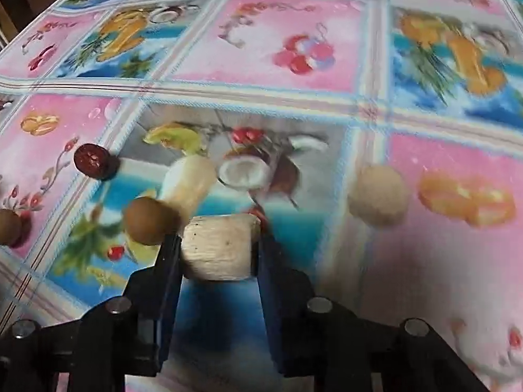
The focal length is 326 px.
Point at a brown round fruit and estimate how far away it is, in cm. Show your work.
Location: (149, 220)
Opposite edges: (139, 243), (160, 201)
Apparent size = √((160 - 139)² + (243 - 201)²) = 47 px
Actual size ≈ 2.2 cm
Distance from the camera = focal length · actual size / apparent size = 326 · 2.2 / 47 = 15.3 cm
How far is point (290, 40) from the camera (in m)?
0.215
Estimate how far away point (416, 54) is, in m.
0.179
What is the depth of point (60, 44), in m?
0.329
